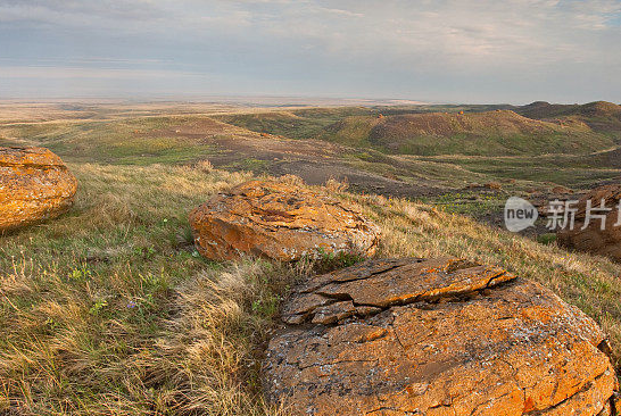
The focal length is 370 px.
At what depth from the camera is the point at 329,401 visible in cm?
265

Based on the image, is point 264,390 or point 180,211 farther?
point 180,211

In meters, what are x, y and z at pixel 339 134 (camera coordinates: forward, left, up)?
(60.28, -4.62, 11.86)

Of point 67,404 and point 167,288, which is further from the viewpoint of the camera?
point 167,288

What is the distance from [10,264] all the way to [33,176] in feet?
10.5

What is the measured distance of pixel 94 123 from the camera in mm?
65702

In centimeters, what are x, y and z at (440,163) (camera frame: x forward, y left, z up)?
(4230, -1469, 505)

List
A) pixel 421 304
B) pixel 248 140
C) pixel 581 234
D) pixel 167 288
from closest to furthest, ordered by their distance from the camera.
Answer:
1. pixel 421 304
2. pixel 167 288
3. pixel 581 234
4. pixel 248 140

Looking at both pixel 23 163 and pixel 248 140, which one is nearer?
pixel 23 163

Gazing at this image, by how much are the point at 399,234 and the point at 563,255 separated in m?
5.54

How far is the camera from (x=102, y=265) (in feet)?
17.8

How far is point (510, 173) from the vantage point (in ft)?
120

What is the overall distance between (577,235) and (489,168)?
28866 mm

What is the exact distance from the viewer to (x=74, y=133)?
175ft

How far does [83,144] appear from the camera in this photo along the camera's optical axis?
42.2 meters

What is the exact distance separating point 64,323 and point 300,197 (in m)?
4.01

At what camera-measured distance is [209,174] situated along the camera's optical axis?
16.9m

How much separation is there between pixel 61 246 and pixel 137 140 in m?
39.6

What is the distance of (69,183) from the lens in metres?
8.63

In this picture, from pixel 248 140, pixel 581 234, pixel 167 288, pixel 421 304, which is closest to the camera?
pixel 421 304

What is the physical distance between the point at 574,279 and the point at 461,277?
5.46 metres

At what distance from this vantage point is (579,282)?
7.38 meters

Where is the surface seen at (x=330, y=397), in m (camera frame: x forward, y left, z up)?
(2.68, -0.14, -1.38)
